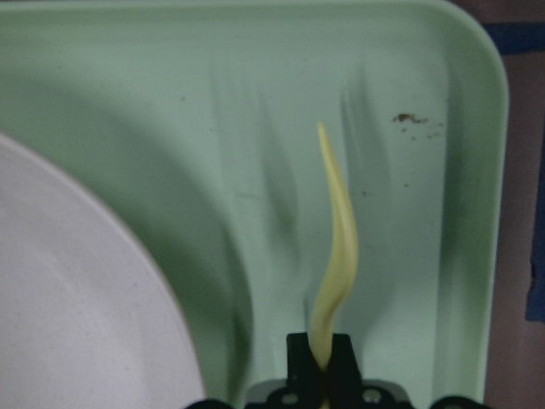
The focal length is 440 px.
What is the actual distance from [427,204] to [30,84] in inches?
5.50

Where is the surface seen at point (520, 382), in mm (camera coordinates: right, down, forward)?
(98, 70, 169)

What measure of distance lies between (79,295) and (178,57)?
0.09 meters

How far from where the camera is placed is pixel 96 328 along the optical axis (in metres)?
0.16

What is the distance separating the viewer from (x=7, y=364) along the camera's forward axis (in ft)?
0.55

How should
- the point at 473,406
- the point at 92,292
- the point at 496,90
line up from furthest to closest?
the point at 92,292 → the point at 496,90 → the point at 473,406

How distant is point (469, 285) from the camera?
15.6 cm

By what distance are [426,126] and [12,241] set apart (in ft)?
0.49

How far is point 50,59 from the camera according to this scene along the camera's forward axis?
0.473 ft

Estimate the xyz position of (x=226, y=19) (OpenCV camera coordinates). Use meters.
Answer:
(-0.015, -0.059, 0.140)

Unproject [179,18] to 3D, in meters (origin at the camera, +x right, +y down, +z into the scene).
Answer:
(-0.030, -0.060, 0.140)

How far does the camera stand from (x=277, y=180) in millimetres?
152

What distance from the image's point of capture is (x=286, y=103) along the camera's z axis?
0.15 metres

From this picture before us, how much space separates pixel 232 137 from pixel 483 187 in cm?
8.7

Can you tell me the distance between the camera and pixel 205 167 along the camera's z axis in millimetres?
151

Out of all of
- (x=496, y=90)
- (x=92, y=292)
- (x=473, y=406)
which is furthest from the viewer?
(x=92, y=292)

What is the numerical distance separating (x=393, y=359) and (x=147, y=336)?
9.3cm

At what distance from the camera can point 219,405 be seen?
10.8 cm

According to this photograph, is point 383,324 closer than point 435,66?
No

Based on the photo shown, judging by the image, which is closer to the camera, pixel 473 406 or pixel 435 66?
pixel 473 406

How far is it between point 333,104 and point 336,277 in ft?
0.19

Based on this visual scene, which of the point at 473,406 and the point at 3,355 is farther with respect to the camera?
the point at 3,355

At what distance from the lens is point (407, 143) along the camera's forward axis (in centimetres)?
14.8
